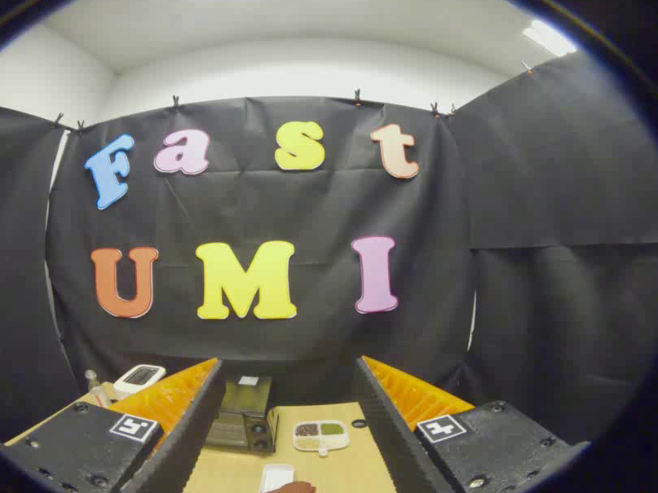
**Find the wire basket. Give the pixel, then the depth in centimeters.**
No wire basket in view

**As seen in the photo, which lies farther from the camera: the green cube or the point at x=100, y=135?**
Green cube not found

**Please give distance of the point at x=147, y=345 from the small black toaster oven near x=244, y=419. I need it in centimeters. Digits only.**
57.0

